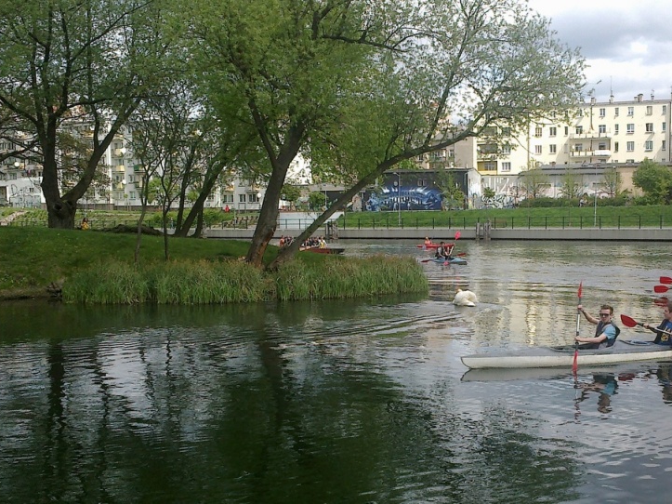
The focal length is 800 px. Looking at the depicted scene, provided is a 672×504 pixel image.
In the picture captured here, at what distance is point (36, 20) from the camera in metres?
34.3

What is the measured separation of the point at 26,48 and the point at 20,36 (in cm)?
93

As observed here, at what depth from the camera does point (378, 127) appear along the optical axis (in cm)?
2982

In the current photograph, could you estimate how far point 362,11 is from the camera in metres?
29.7

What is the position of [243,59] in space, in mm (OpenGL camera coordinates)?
(-3157, 6633, -27582)

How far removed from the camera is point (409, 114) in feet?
97.8

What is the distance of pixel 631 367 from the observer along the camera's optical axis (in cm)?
1829

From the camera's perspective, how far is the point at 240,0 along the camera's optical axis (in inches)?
1056

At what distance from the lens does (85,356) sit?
20.2 metres

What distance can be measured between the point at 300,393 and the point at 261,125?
52.1 ft

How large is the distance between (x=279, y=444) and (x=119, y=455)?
2470 millimetres

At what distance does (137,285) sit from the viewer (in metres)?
30.0

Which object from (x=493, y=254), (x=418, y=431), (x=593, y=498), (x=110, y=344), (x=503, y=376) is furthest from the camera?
(x=493, y=254)

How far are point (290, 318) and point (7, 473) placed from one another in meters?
15.0

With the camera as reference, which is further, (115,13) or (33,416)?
(115,13)

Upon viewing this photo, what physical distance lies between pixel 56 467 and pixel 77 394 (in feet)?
14.5

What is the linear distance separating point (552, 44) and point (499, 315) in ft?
32.5

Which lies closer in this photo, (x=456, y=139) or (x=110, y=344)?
(x=110, y=344)

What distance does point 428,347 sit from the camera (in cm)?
2099

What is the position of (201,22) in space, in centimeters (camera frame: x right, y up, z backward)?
(-450, 767, -2692)

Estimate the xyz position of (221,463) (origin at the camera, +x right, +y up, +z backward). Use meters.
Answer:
(-1.71, -3.17, -12.03)

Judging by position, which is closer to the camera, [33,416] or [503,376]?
[33,416]

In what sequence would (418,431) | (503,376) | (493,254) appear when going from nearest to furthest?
1. (418,431)
2. (503,376)
3. (493,254)
